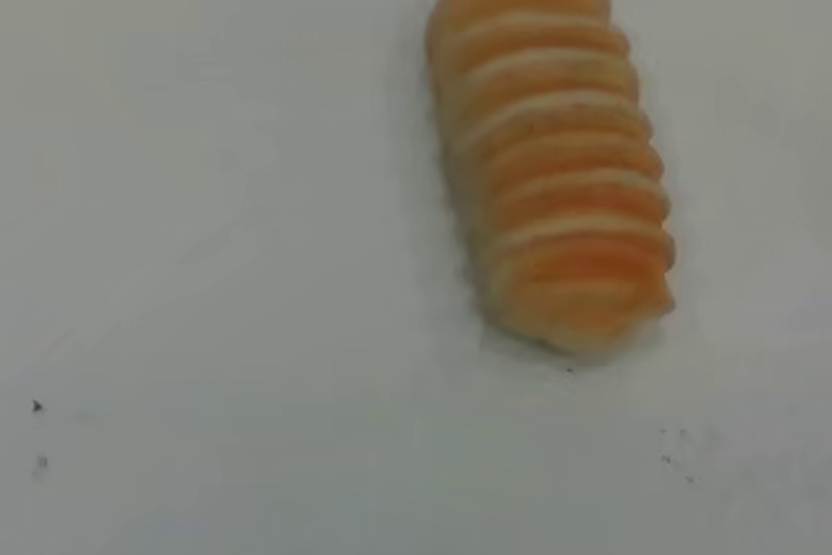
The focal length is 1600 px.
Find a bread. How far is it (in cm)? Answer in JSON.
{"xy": [555, 166], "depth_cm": 46.3}
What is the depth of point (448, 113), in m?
0.505
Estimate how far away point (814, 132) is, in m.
0.532
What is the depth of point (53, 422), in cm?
49.8
